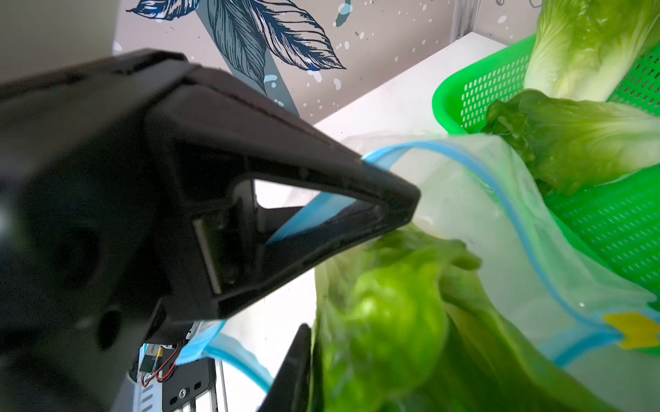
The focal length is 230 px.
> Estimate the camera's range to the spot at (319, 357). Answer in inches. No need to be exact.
It's about 3 in away.
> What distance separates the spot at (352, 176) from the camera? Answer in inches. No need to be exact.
The camera is 3 in from the spot at (352, 176).
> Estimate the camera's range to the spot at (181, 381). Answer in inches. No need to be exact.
Somewhere near 12 in.
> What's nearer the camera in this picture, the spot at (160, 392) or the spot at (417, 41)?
That's the spot at (160, 392).
